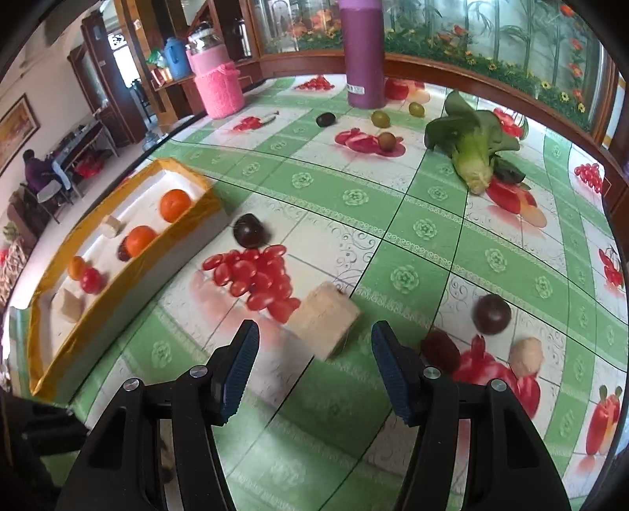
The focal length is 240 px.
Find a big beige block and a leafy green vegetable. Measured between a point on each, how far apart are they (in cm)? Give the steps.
Big beige block: pixel (328, 317), depth ≈ 12.0 cm
Leafy green vegetable: pixel (472, 149), depth ≈ 18.3 cm
Offset across the image ≈ 20.6 cm
Depth offset = 18.3 − 12.0 = 6.3 cm
Total distance = √(offset across the image² + depth offset²) = √(20.6² + 6.3²) = 21.5 cm
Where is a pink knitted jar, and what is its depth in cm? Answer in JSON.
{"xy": [218, 89], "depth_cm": 32.4}
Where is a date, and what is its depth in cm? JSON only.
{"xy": [440, 349], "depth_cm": 11.6}
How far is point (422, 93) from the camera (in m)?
0.31
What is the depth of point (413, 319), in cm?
14.4
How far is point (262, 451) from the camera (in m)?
0.11
